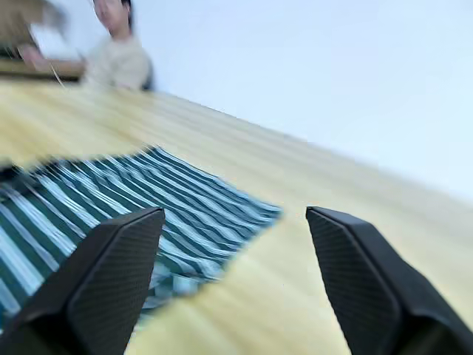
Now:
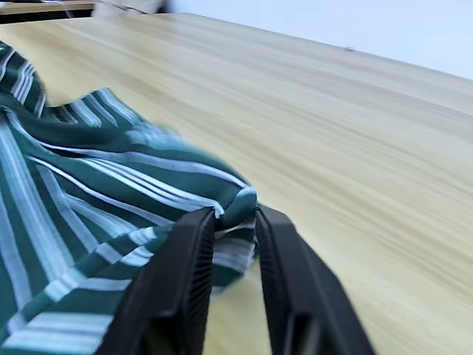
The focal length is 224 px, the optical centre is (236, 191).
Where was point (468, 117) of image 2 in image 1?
[367, 175]
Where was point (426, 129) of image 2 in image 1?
[340, 181]
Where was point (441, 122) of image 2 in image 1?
[349, 177]
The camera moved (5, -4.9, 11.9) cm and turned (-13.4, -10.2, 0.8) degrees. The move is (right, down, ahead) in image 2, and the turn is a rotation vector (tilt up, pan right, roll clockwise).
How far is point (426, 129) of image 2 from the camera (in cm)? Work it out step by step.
Match in image 1: (340, 181)
Lens distortion: small
Without the rotation = (340, 181) rotated by (13.4, 10.2, -0.8) degrees = (399, 121)
Disparity in x = 399 - 426 = -27 px
Pixels from centre = 399 - 236 = 163 px
Depth = (focal length * move right - pixels from centre * move ahead) / disparity = (224 * 5 - 163 * 11.9) / (-27) = (1120 - 1939.7) / (-27) = -819.7 / (-27) = 30.4 cm
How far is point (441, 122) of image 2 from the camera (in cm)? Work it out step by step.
Match in image 1: (349, 177)
Lens distortion: small
Without the rotation = (349, 177) rotated by (13.4, 10.2, -0.8) degrees = (411, 115)
Disparity in x = 411 - 441 = -30 px
Pixels from centre = 411 - 236 = 175 px
Depth = (focal length * move right - pixels from centre * move ahead) / disparity = (224 * 5 - 175 * 11.9) / (-30) = (1120 - 2082.5) / (-30) = -962.5 / (-30) = 32.1 cm
